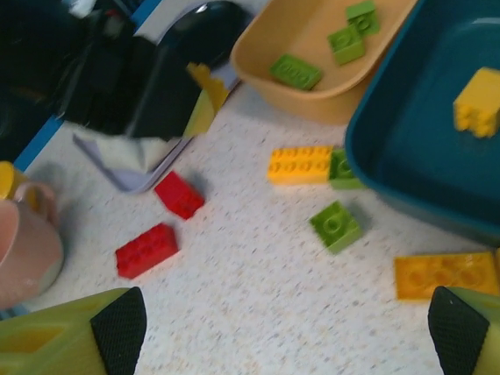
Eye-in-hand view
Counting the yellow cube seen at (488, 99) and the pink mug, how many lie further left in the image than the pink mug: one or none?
none
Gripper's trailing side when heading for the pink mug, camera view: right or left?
right
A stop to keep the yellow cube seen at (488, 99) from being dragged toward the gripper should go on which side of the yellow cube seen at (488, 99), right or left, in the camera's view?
left
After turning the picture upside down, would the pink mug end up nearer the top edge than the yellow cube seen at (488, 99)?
yes
